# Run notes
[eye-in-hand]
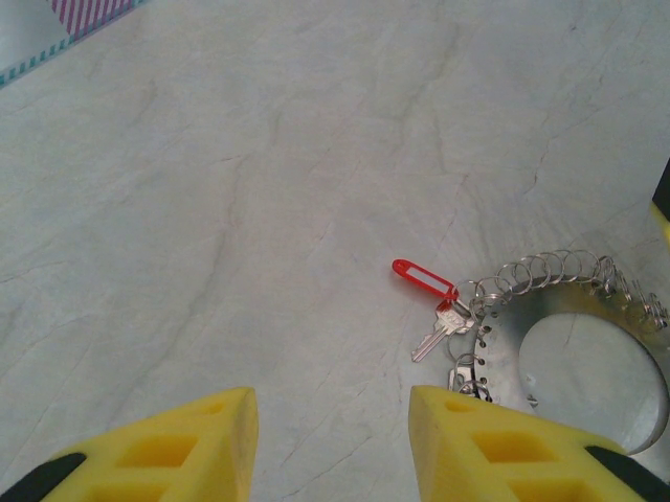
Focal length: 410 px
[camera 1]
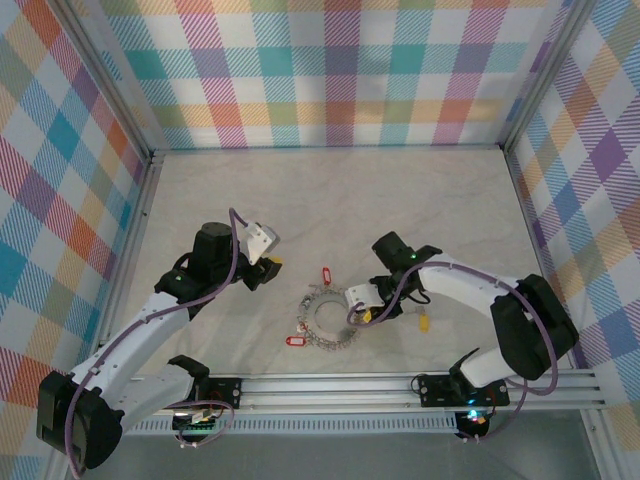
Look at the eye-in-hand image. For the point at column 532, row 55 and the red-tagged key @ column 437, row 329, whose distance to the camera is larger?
point at column 532, row 55

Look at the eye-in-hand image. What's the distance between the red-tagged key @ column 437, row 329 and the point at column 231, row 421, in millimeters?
218

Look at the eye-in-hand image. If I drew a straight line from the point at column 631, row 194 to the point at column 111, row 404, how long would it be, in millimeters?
401

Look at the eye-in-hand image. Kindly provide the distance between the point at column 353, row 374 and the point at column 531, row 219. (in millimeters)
177

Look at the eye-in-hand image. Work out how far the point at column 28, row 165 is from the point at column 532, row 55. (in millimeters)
480

